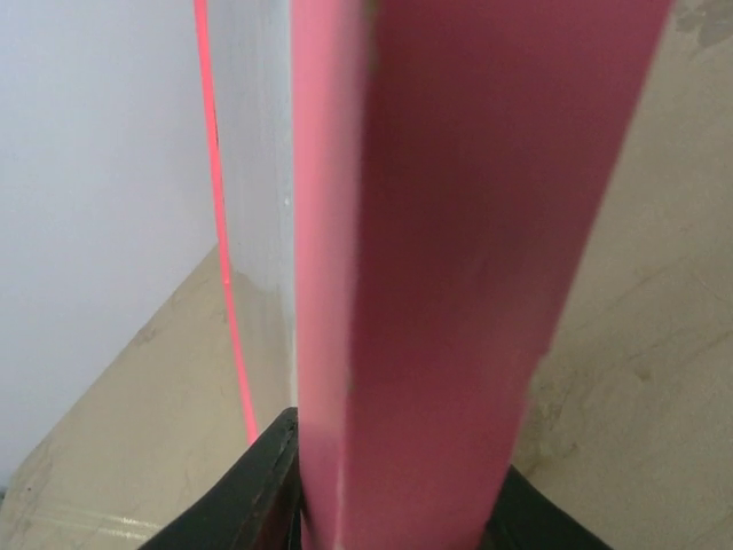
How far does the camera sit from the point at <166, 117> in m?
0.54 meters
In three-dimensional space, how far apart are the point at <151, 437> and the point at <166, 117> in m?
0.37 meters
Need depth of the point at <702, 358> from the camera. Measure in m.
0.19 meters
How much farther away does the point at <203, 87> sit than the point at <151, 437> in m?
0.08 meters
